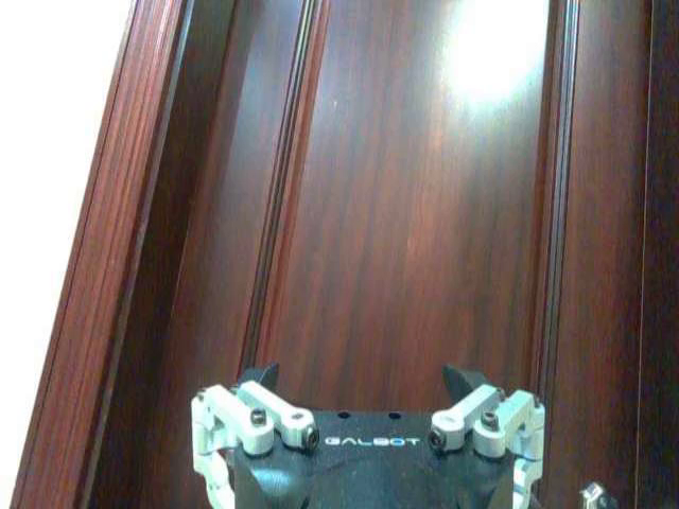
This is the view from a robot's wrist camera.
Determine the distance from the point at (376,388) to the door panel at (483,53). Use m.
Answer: Approx. 0.400 m
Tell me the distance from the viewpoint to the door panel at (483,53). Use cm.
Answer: Approx. 51.2 cm
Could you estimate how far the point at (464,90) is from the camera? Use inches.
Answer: Approx. 19.9 in
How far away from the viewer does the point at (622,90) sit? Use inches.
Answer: Approx. 19.3 in
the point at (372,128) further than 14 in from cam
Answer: Yep
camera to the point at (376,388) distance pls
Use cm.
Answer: Approx. 45.6 cm
